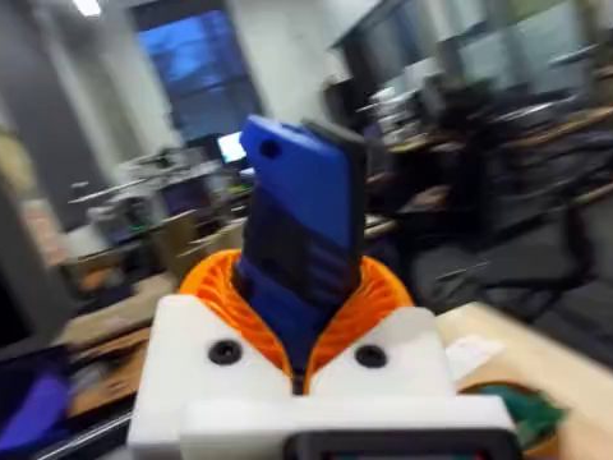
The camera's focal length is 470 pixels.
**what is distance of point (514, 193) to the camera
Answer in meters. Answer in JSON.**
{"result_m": 4.045}

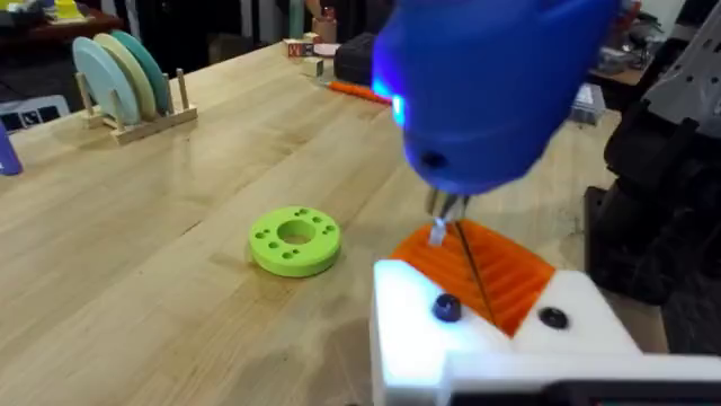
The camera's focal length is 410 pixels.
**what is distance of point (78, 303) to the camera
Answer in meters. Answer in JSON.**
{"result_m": 0.331}

